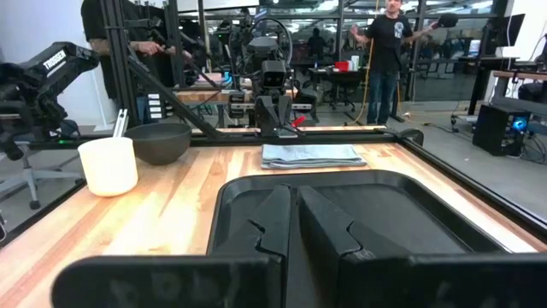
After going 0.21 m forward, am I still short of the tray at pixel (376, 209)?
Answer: Yes.
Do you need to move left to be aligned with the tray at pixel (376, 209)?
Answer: No.
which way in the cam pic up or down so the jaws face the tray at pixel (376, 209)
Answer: down
